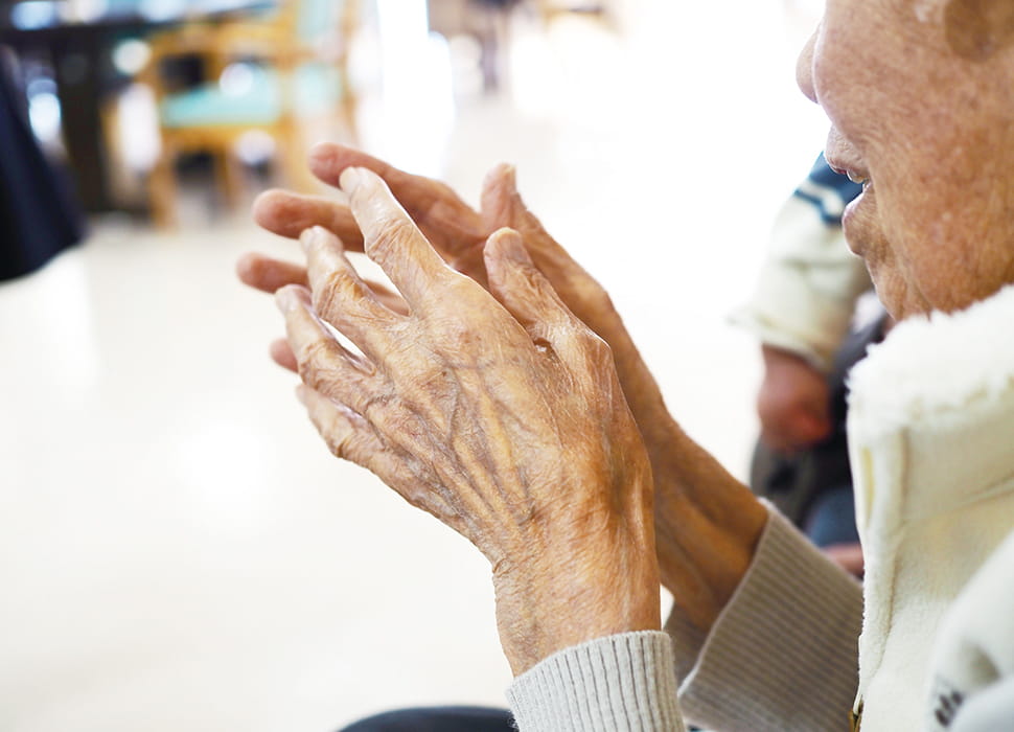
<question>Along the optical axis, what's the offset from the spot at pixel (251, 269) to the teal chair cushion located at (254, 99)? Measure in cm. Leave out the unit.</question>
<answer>260</answer>
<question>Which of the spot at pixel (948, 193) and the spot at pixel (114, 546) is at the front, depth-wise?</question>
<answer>spot at pixel (948, 193)</answer>
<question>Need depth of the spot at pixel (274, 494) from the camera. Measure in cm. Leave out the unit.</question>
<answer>216</answer>
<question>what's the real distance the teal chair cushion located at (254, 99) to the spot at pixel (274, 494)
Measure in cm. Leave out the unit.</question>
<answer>176</answer>
